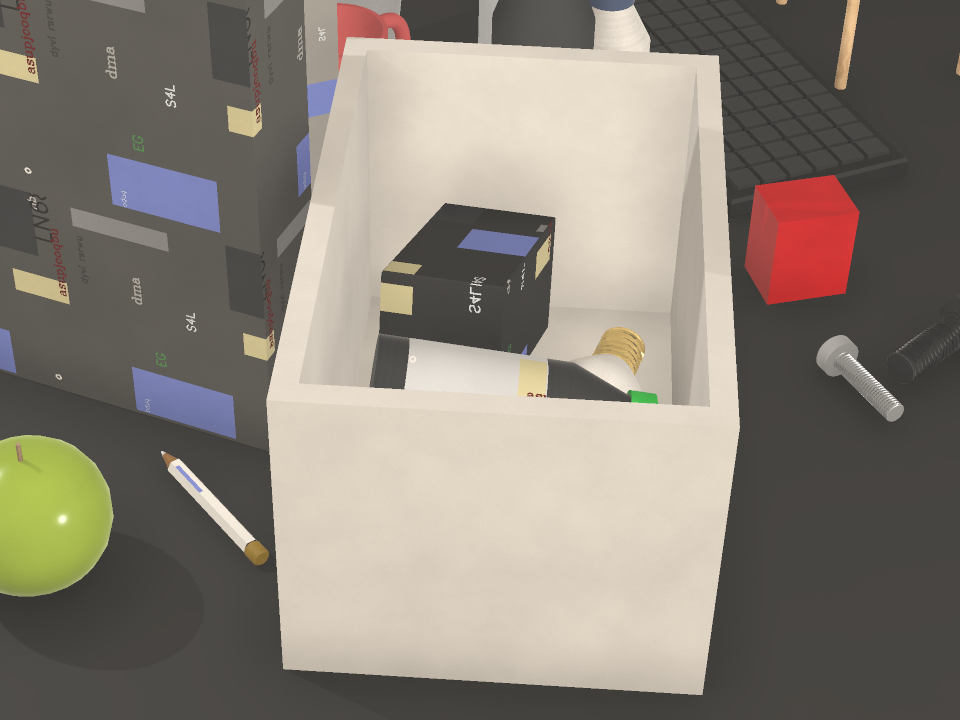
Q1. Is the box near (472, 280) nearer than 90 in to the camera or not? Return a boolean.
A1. true

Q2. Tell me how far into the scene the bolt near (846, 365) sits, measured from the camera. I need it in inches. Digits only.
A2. 43.8

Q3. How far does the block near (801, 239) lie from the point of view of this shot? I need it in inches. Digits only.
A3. 45.4

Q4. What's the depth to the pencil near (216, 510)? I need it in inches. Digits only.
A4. 40.3

